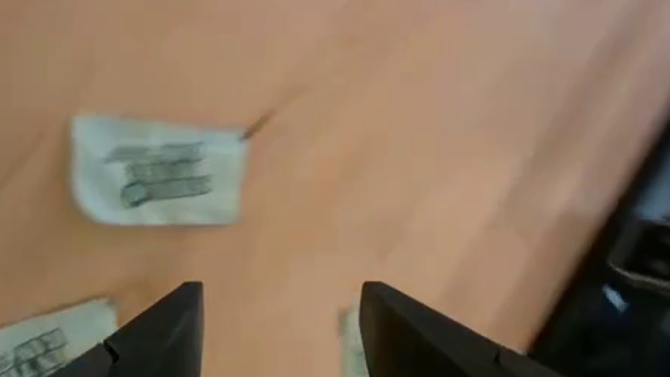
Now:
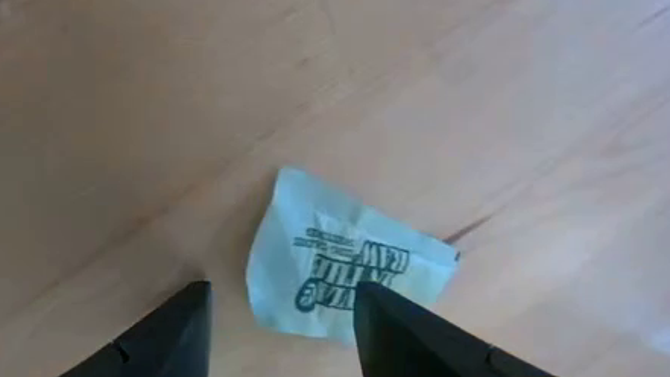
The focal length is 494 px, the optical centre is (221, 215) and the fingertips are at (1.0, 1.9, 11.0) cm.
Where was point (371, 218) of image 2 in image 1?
[161, 131]
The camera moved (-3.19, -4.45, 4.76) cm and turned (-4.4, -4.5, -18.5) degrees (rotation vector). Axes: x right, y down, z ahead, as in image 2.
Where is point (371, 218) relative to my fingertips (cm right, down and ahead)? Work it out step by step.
In image 1: (161, 131)
Lens distortion: small
Without the rotation = (161, 131) rotated by (4.4, 4.5, 18.5) degrees = (235, 84)
Parallax in x = 235 - 371 = -136 px
Pixels from centre = 235 - 221 = 14 px
Depth = (focal length · move right - pixels from centre · move ahead) / parallax = (494 · (-3.19) - 14 · 4.76) / (-136) = (-1575.86 - 66.64) / (-136) = -1642.5 / (-136) = 12.1 cm
Right of the camera = (x - centre x) · depth / focal length = (371 - 221) · 12.1 / 494 = 3.7 cm
Down from the camera = (y - centre y) · depth / focal length = (218 - 215) · 12.1 / 494 = 0.1 cm
From the fingertips = (right, down, depth) - fingertips = (3.7, 0.1, 12.1) - (1.0, 1.9, 11.0) = (2.7, -1.8, 1.1) cm
Between the fingers? no
